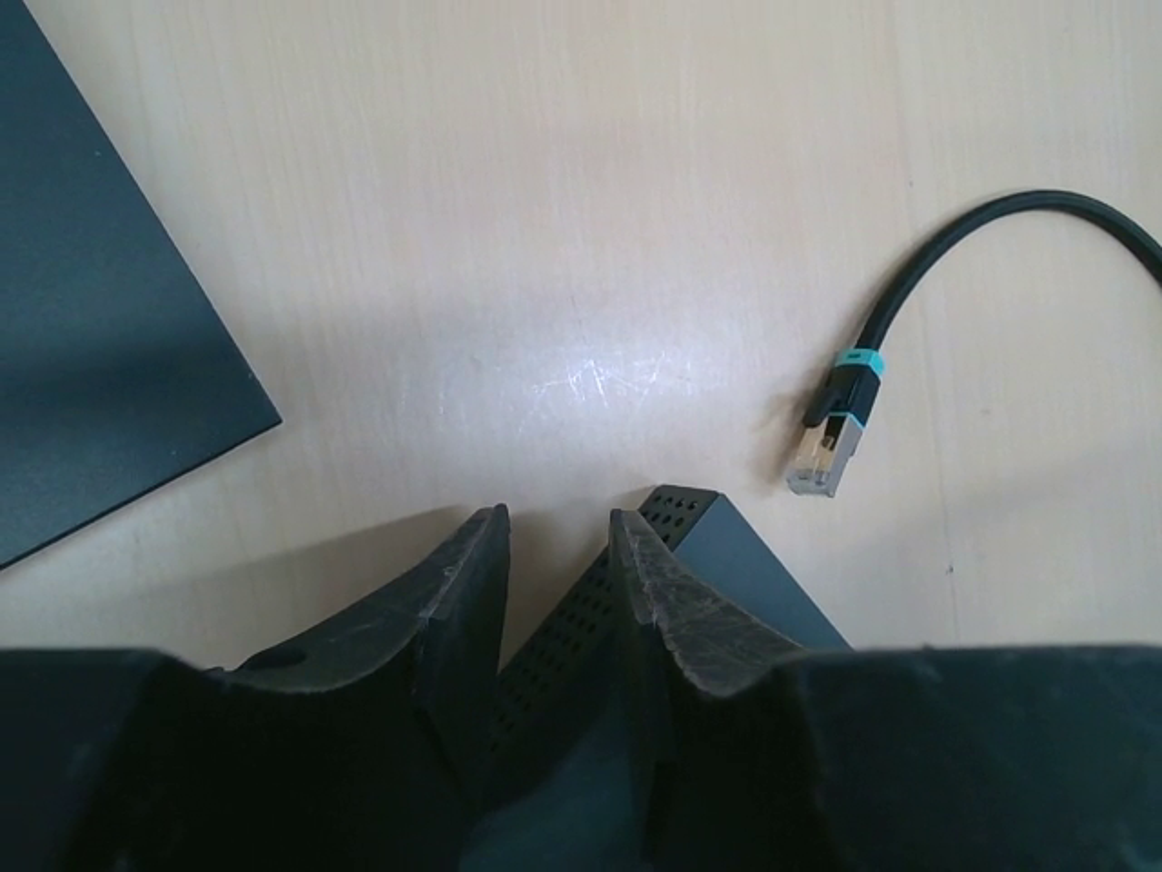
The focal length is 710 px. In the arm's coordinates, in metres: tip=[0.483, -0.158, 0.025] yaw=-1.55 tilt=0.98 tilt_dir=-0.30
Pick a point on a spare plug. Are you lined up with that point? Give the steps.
Spare plug: at (828, 442)
Going straight down, the gripper lands at: (537, 519)
Gap right in the picture ≈ 0.073 m
Gap up in the picture ≈ 0.017 m
Picture right, in the arm's axes = (cos(yaw), sin(yaw)) = (cos(-1.55), sin(-1.55)) = (0.021, -1.000)
Picture up, in the arm's axes = (-sin(yaw), cos(yaw)) = (1.000, 0.021)
Move = gap right × picture right + gap up × picture up = 0.073 × (0.021, -1.000) + 0.017 × (1.000, 0.021) = (0.019, -0.073) m
Goal = tip + move = (0.483, -0.158) + (0.019, -0.073) = (0.502, -0.231) m
Distance to move = √(0.019² + (-0.073)²) = 0.075 m
Lined up (within 0.02 m)? 0.075 ≥ 0.02, so no
